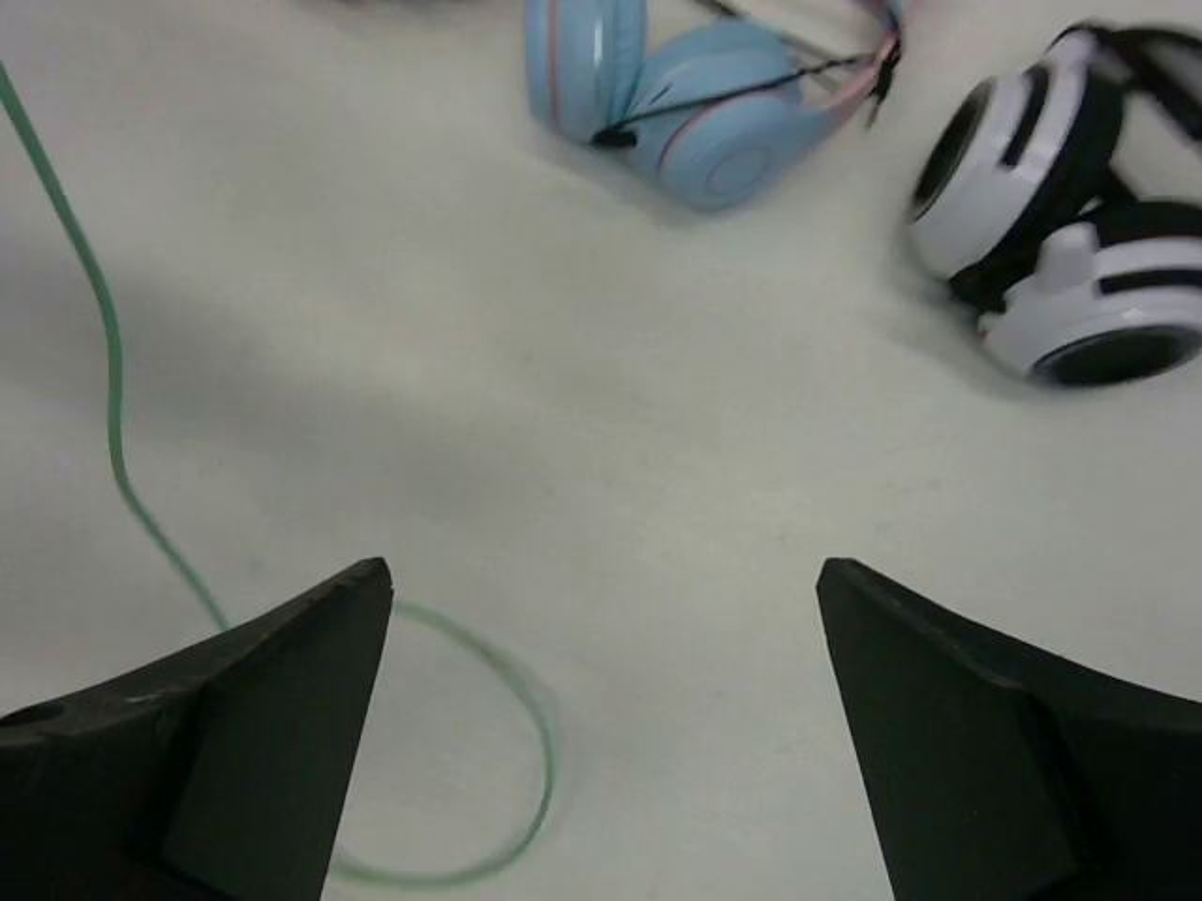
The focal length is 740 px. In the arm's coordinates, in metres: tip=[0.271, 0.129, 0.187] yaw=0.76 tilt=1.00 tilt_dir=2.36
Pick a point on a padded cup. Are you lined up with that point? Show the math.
Padded cup: pixel (577, 85)
Spot straight below the gripper: (630, 571)
Error right in the image ≈ -0.018 m
Error up in the image ≈ 0.215 m
Image right, in the arm's axes = (cos(yaw), sin(yaw)) = (cos(0.76), sin(0.76)) = (0.725, 0.689)
Image up, in the arm's axes = (-sin(yaw), cos(yaw)) = (-0.689, 0.725)
Move = error right × image right + error up × image up = -0.018 × (0.725, 0.689) + 0.215 × (-0.689, 0.725) = (-0.161, 0.143) m
Goal = tip + move = (0.271, 0.129) + (-0.161, 0.143) = (0.110, 0.272) m
Distance to move = √((-0.161)² + 0.143²) = 0.215 m
Lined up (within 0.02 m)? 0.215 ≥ 0.02, so no
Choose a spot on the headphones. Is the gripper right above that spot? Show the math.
Headphones: pixel (1078, 273)
Spot straight below the gripper: (630, 571)
Error right in the image ≈ 0.182 m
Error up in the image ≈ 0.114 m
Image right, in the arm's axes = (cos(yaw), sin(yaw)) = (cos(0.76), sin(0.76)) = (0.725, 0.689)
Image up, in the arm's axes = (-sin(yaw), cos(yaw)) = (-0.689, 0.725)
Move = error right × image right + error up × image up = 0.182 × (0.725, 0.689) + 0.114 × (-0.689, 0.725) = (0.053, 0.208) m
Goal = tip + move = (0.271, 0.129) + (0.053, 0.208) = (0.324, 0.337) m
Distance to move = √(0.053² + 0.208²) = 0.215 m
Lined up (within 0.02 m)? 0.215 ≥ 0.02, so no
